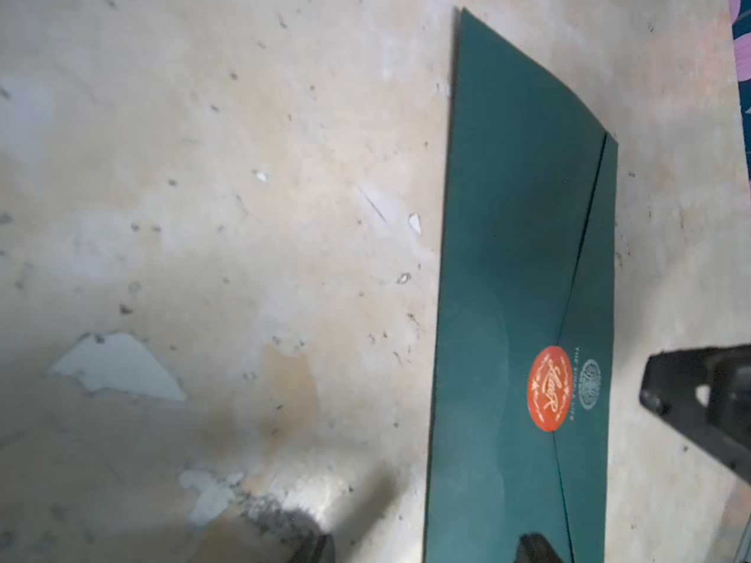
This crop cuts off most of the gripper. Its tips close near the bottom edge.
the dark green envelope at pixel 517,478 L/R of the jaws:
right
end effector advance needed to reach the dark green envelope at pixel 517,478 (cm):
3.5
